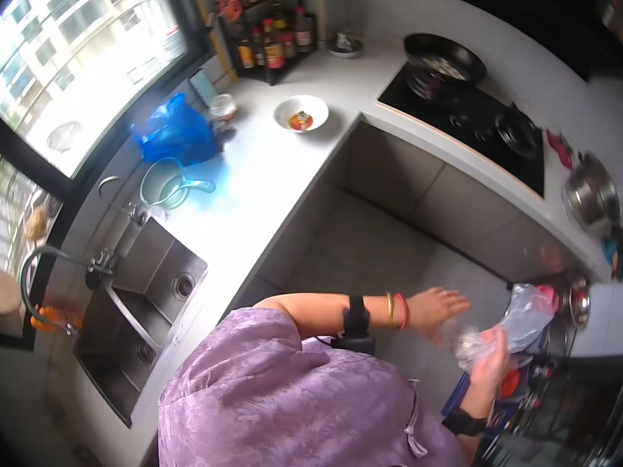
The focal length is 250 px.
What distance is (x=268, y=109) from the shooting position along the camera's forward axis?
2.701 ft

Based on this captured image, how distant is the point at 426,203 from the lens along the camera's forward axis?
116.3 centimetres

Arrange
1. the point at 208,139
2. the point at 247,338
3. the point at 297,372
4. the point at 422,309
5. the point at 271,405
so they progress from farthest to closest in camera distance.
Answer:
the point at 208,139 > the point at 422,309 > the point at 247,338 > the point at 297,372 > the point at 271,405

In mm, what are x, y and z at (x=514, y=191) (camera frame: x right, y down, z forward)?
(747, -147, 688)

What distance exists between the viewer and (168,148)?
704 millimetres

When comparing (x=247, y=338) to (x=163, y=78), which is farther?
(x=163, y=78)

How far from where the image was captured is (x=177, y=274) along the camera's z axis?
34.45 inches

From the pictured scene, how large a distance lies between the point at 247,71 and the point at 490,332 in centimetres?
126.2

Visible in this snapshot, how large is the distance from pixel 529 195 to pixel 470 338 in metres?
0.699

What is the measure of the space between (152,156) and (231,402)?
2.662 feet

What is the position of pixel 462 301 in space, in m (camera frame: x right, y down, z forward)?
(0.272, 0.126, 0.384)

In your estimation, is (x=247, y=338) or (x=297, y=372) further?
(x=247, y=338)

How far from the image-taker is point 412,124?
0.799m

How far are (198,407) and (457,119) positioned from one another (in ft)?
3.502

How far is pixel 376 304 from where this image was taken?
0.358 m

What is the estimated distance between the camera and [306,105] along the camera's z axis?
2.594 feet

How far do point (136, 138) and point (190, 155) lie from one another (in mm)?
217

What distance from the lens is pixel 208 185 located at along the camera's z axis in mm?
647

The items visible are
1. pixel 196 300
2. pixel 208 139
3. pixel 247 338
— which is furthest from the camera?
pixel 208 139

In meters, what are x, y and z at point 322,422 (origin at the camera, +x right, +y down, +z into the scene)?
(0.007, 0.148, 0.155)

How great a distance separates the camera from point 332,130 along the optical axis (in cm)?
78.3

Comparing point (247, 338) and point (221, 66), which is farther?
point (221, 66)

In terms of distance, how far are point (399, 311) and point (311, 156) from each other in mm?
559
